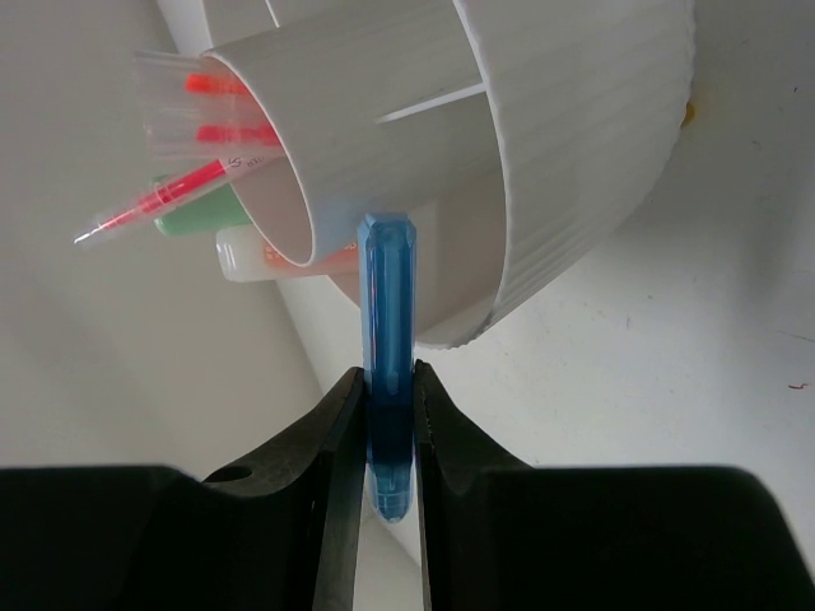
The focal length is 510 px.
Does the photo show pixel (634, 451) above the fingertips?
No.

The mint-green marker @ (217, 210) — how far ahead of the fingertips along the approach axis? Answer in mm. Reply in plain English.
72mm or so.

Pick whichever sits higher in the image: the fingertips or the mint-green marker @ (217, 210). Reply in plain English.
The mint-green marker @ (217, 210) is higher in the image.

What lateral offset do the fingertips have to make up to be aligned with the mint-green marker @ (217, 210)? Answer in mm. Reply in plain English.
68mm left, more or less.

